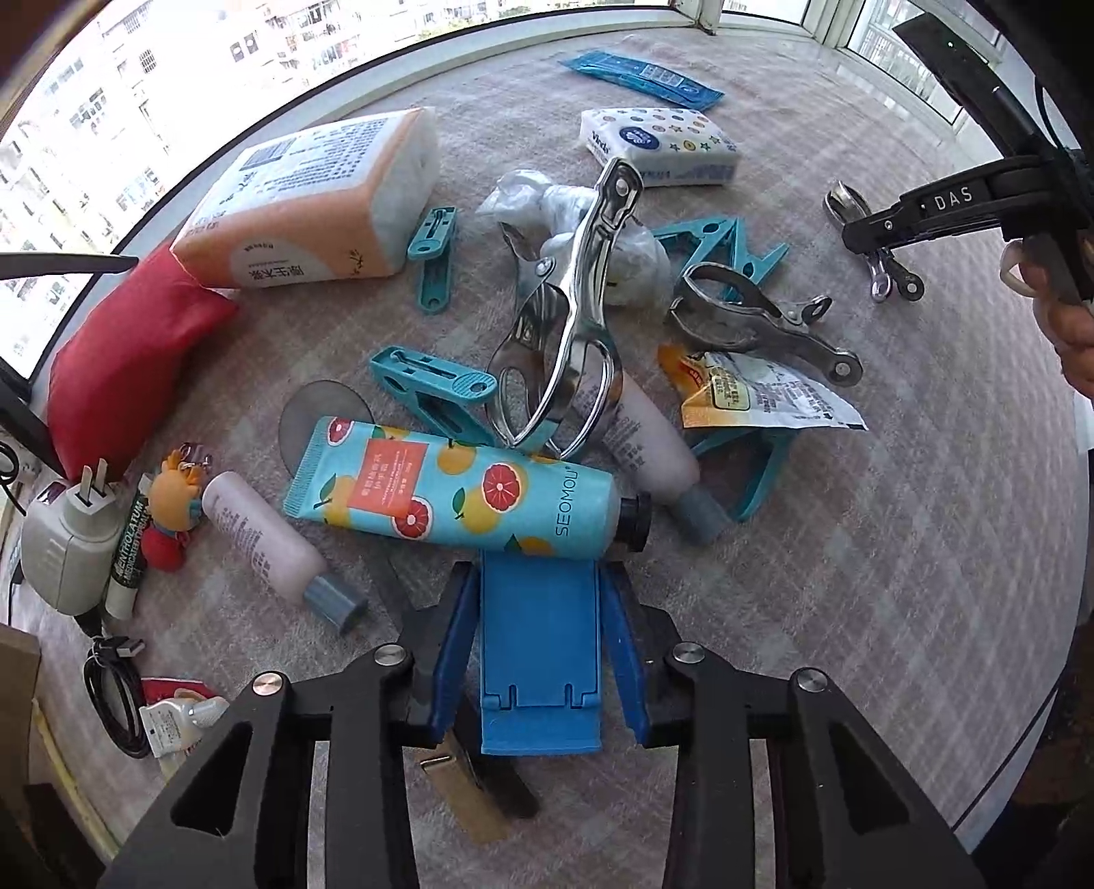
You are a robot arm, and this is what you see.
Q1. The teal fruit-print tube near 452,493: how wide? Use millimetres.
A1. About 27 millimetres.

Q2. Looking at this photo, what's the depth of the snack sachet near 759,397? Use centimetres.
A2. About 10.9 centimetres.

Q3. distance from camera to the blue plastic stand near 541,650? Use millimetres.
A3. About 106 millimetres.

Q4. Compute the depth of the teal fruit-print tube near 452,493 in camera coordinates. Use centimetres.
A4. About 11.0 centimetres.

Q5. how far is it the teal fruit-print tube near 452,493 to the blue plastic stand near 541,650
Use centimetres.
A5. About 4.9 centimetres.

